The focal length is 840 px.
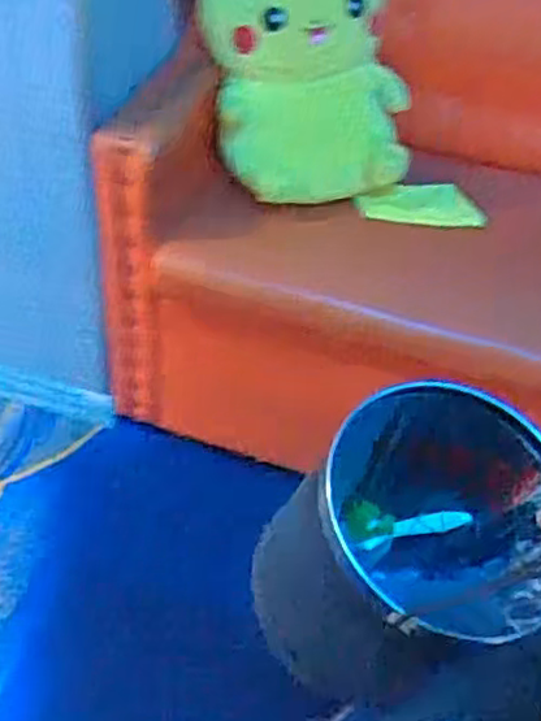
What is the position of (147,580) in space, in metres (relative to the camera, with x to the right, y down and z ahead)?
(-0.231, 0.410, 1.584)

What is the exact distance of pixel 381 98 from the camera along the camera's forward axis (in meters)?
1.396

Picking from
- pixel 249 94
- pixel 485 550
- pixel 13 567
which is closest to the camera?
pixel 485 550

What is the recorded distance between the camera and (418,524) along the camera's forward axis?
85.2 cm

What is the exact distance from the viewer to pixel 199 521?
1.614m

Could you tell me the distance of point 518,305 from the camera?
1.527 meters

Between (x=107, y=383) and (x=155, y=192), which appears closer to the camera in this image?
(x=155, y=192)

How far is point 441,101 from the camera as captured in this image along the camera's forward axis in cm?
142.4

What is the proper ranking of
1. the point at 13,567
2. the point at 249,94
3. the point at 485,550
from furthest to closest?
1. the point at 13,567
2. the point at 249,94
3. the point at 485,550

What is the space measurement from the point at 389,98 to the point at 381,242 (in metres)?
0.242

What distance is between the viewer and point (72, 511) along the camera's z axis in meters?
1.608

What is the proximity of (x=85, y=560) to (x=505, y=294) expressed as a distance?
0.909 meters

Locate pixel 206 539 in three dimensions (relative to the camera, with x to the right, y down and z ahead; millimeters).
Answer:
(-123, 340, 1612)

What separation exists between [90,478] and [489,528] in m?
0.995

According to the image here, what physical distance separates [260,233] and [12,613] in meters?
0.792

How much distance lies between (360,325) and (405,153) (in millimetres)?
322

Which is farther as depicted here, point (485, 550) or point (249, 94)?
point (249, 94)

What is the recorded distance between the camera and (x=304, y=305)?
4.463ft

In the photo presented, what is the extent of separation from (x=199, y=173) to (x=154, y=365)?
14.73 inches

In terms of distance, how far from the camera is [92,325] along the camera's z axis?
5.144ft

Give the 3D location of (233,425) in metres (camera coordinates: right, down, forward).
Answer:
(-0.070, 0.121, 1.582)

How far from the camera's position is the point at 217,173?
1.417m
